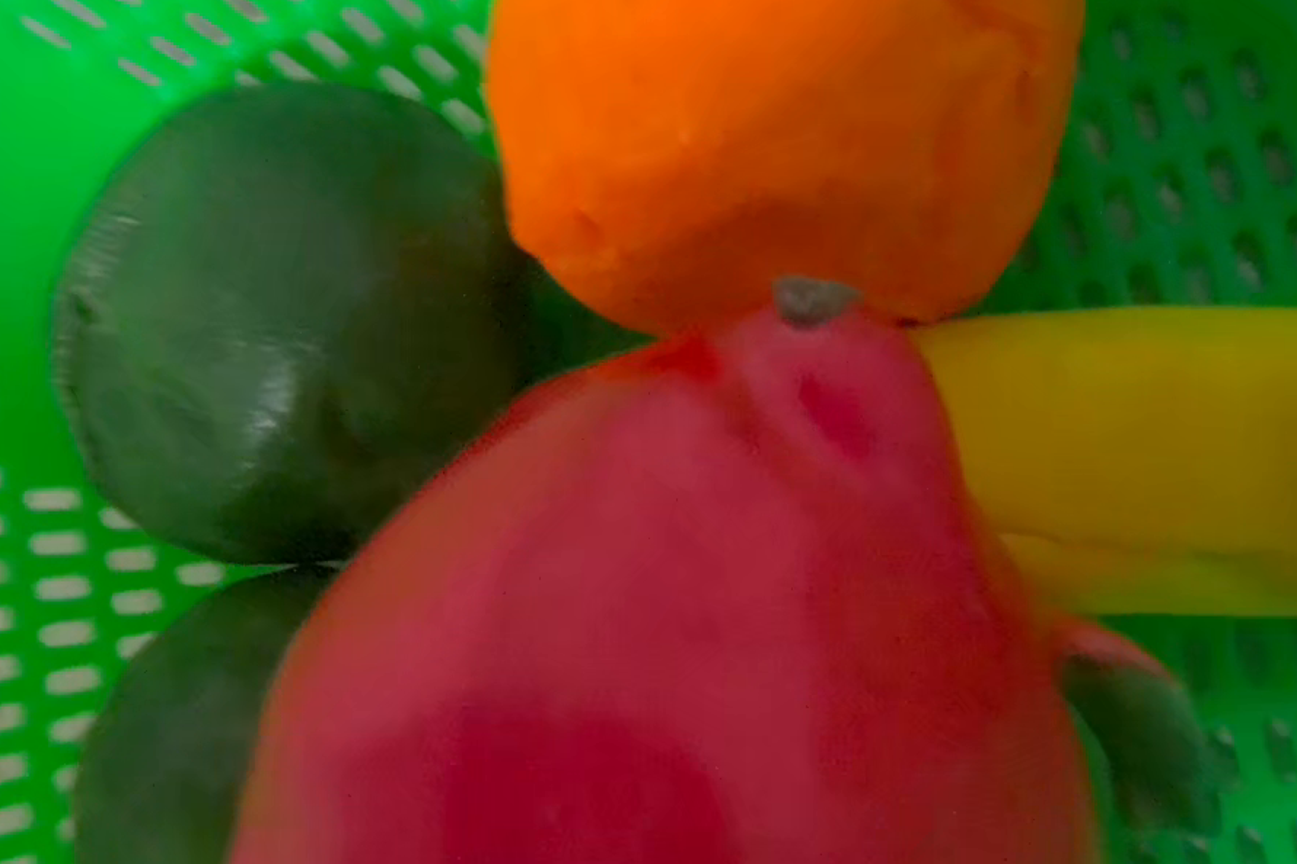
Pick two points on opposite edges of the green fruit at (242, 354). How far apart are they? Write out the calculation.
True span ~ 7.1 cm
Edge pixels: (104, 493), (459, 137)
Span in pixels = sqrt((459 - 104)**2 + (493 - 137)**2) = 503 px
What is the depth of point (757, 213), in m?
0.101
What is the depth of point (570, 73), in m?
0.101
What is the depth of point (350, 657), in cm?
7.3
